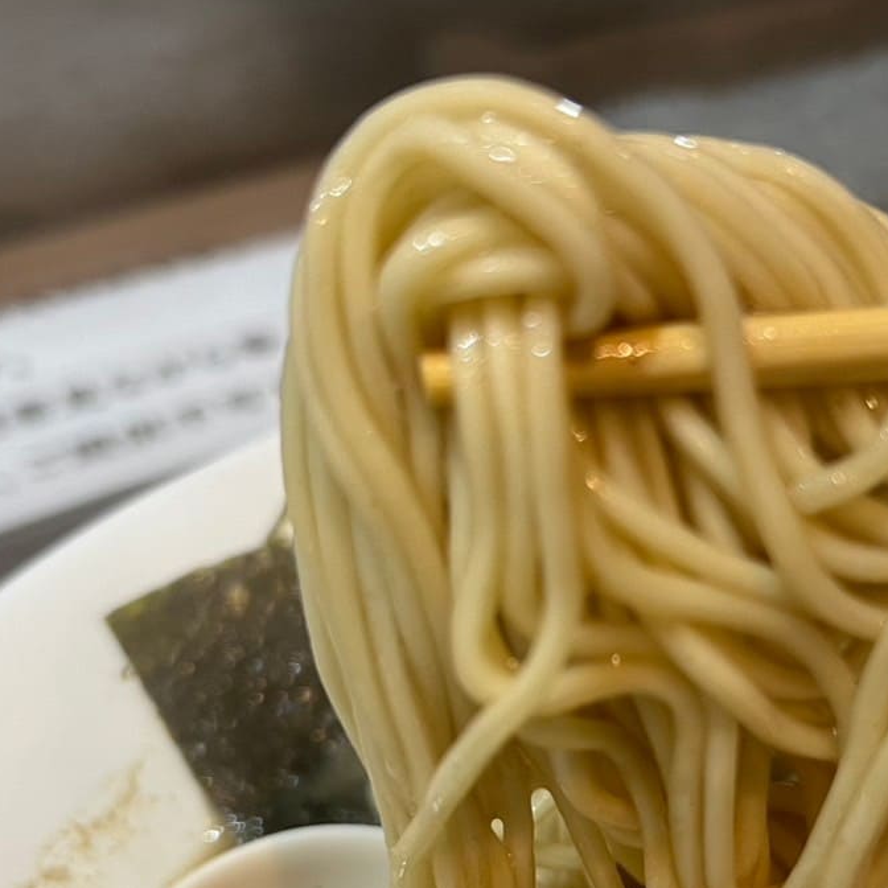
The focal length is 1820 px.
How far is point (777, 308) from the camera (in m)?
0.144
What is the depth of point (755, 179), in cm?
14.5
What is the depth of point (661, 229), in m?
0.137
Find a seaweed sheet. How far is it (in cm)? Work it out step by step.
Location: (246, 695)
Opposite edges: (186, 578), (312, 823)
Span in the image = √((312 − 186)² + (823 − 578)²) = 276 px
Real span ≈ 3.1 cm
Depth = focal length × real span / span in the image = 1820 × 3.1 / 276 = 20.4 cm
